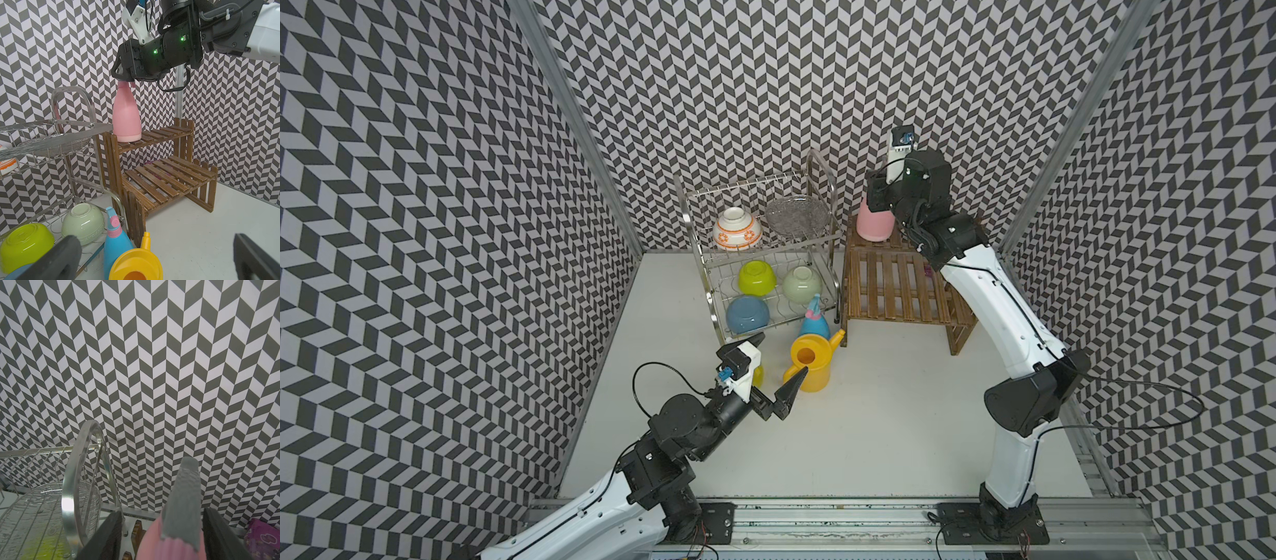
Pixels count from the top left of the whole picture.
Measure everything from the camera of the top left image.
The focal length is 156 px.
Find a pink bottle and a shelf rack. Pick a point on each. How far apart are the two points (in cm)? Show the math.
Pink bottle: pixel (126, 116), depth ~ 39.2 cm
Shelf rack: pixel (164, 179), depth ~ 46.2 cm
Gap across the image ~ 19.5 cm
Depth gap = 46.2 - 39.2 = 7.0 cm
Total distance = sqrt(gap across the image**2 + depth gap**2) = sqrt(19.5**2 + 7.0**2) = 20.7 cm
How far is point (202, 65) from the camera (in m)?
0.749
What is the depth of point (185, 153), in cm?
56.6
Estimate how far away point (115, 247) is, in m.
0.297
